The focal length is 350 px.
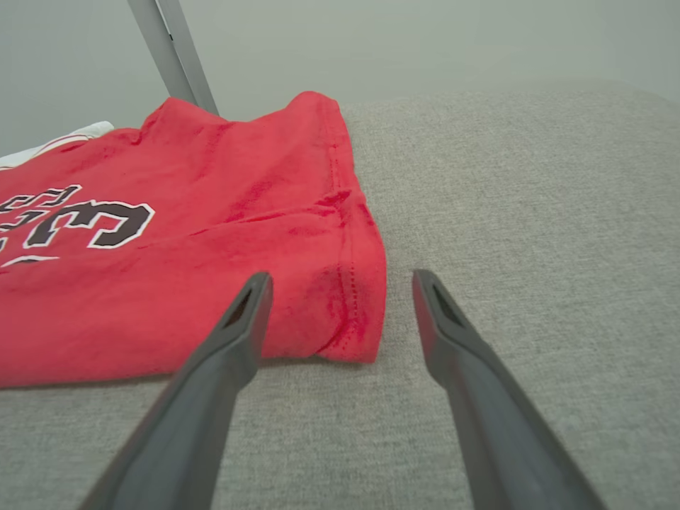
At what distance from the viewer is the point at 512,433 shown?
6.2 cm

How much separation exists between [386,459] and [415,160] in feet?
0.606

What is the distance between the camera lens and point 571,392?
12.7 centimetres

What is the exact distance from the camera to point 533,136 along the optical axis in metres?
0.250

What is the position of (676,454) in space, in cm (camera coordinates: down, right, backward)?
(6.5, 10.9, -11.1)

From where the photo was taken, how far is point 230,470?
0.392ft

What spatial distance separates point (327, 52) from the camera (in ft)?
1.886

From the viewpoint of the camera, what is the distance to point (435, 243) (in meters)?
0.183

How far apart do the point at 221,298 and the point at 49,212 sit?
0.178 metres

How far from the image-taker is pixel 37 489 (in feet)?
0.394

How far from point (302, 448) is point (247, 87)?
24.48 inches

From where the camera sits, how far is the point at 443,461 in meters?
0.116

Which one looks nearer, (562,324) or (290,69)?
(562,324)

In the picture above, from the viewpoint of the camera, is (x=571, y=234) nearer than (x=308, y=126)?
Yes

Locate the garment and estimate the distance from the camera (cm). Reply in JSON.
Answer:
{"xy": [159, 283], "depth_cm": 16.3}

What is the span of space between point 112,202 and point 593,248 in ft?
0.942

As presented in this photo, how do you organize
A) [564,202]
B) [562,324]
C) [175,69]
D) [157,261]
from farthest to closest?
[175,69]
[564,202]
[157,261]
[562,324]

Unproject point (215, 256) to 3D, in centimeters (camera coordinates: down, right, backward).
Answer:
(0.1, -6.2, -17.2)
